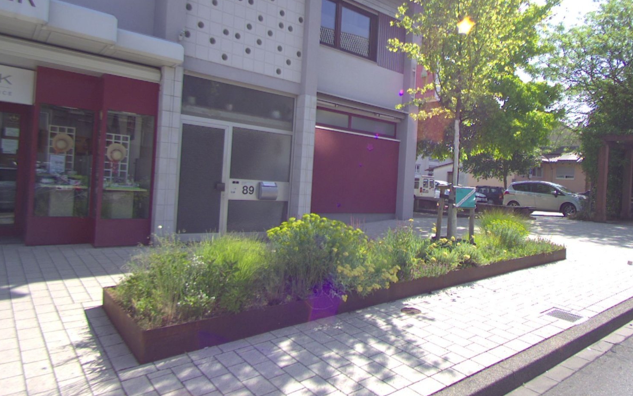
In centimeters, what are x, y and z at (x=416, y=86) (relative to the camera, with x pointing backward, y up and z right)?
(-597, 154, 144)

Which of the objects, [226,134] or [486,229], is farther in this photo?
[226,134]

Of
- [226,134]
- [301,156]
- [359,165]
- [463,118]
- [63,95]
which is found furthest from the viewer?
[463,118]

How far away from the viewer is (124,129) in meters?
6.70

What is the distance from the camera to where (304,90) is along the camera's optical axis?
929 centimetres

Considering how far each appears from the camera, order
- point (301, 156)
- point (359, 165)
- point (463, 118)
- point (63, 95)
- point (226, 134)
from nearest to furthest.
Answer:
point (63, 95) < point (226, 134) < point (301, 156) < point (359, 165) < point (463, 118)

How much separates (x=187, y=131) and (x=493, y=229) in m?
5.35

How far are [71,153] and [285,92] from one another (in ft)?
12.2

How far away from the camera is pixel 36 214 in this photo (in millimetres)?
7087

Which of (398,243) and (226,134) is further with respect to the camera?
(226,134)

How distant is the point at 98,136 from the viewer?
8.08m

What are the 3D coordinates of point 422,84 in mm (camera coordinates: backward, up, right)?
(-6160, 1615, 1565)

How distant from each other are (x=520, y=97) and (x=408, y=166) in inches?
1695

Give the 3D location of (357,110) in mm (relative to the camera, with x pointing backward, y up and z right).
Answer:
(-10454, 2085, 1023)

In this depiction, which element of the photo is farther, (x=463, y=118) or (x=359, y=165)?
(x=463, y=118)

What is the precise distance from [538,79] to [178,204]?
46.4 ft

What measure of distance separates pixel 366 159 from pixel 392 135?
100 cm

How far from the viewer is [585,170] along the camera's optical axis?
14.6m

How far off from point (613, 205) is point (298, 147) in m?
13.6

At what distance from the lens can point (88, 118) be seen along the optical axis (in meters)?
8.95

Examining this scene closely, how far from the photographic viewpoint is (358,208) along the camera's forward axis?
10.7 metres

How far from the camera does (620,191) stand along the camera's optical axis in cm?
1660

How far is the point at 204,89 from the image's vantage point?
7.66 m
